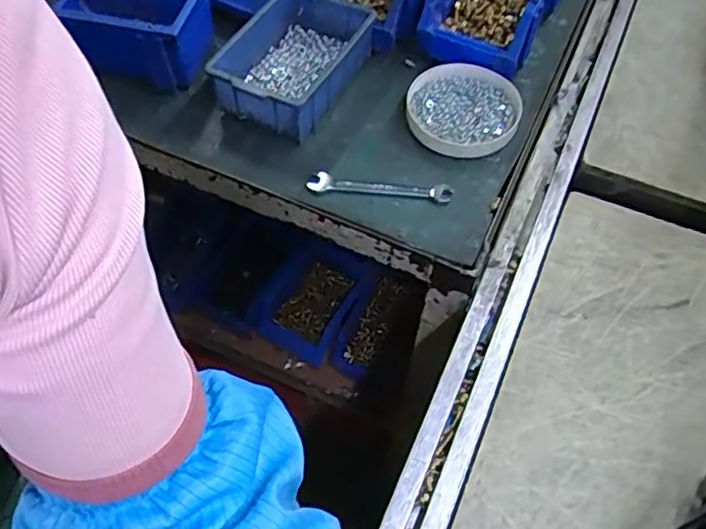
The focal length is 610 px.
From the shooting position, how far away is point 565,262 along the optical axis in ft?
1.685

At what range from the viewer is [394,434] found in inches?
32.43

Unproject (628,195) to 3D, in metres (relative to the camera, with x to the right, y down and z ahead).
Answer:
(0.261, -0.065, 0.577)

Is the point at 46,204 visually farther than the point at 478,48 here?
No

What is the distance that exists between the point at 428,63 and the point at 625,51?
0.233 metres

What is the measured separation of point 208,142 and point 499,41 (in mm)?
302

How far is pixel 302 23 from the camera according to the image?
1.990ft

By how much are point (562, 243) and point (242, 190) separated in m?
0.280

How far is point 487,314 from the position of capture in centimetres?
48.7

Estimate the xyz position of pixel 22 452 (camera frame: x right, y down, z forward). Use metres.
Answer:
(-0.124, 0.071, 0.229)

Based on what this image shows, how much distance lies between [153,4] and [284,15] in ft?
0.411

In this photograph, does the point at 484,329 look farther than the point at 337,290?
No

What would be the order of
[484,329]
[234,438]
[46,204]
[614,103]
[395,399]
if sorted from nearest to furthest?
[46,204] → [234,438] → [484,329] → [614,103] → [395,399]

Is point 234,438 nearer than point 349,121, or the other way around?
point 234,438

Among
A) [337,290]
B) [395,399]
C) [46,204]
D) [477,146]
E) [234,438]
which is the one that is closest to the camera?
[46,204]

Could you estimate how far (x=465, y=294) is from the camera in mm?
497

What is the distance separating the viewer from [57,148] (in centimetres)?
18.2

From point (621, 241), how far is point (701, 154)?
149 mm

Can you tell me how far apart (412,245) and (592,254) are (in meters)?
0.156

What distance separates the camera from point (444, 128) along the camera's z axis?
1.821 ft

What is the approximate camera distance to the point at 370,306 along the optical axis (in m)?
0.862

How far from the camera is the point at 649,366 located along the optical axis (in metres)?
0.462

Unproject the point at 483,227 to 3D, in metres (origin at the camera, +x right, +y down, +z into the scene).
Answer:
(0.108, -0.030, 0.504)
